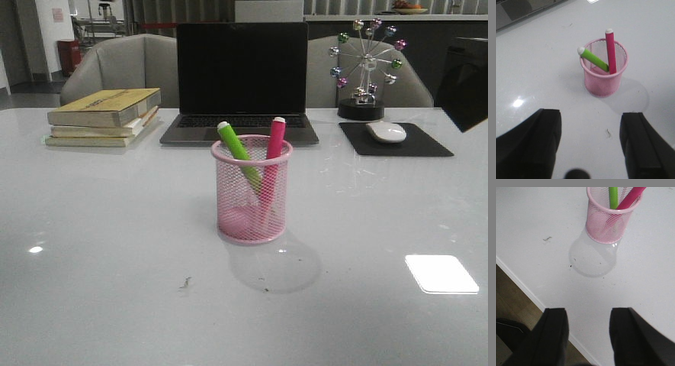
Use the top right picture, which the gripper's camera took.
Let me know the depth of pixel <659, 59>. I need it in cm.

Its depth is about 43.7 cm.

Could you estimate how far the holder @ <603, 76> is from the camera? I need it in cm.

About 31.4 cm from the camera.

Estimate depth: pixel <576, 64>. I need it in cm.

Pixel <576, 64> sits about 44.3 cm away.

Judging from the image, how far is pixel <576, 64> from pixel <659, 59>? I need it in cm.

I'd say 20.2 cm.

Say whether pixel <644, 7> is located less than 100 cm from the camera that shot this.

Yes.

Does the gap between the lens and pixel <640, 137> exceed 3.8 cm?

Yes.

